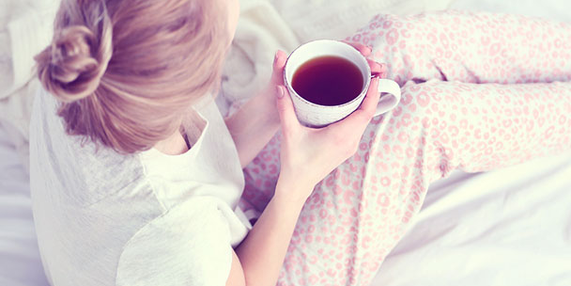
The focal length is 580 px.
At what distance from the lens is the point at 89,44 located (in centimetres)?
49

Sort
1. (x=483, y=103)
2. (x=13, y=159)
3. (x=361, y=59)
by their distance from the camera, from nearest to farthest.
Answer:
(x=361, y=59) → (x=483, y=103) → (x=13, y=159)

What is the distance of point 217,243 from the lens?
2.10ft

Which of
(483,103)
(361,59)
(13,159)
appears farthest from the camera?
(13,159)

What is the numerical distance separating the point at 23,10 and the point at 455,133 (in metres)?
0.78

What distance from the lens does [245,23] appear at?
1.09 meters

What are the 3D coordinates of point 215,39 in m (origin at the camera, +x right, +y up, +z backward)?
(-0.07, 0.10, -0.56)

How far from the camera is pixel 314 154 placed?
0.72 m

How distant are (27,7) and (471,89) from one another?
783 mm

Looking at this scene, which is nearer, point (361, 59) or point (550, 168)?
point (361, 59)

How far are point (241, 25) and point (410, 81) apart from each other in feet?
1.22

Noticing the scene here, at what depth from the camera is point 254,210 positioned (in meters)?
0.95

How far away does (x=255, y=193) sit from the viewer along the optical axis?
3.16ft

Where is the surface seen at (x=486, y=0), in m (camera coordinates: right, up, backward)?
(0.40, 0.28, -1.15)

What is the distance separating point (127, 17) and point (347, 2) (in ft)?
2.27

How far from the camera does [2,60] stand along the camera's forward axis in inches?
41.3

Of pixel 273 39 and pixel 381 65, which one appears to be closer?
pixel 381 65

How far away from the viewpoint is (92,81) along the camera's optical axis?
0.48 meters

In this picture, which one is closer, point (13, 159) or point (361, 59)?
point (361, 59)

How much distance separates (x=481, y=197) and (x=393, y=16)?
0.34 meters

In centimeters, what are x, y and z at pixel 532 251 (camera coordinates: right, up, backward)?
(39, -17, -90)

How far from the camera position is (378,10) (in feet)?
3.65

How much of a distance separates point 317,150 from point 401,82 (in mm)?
250
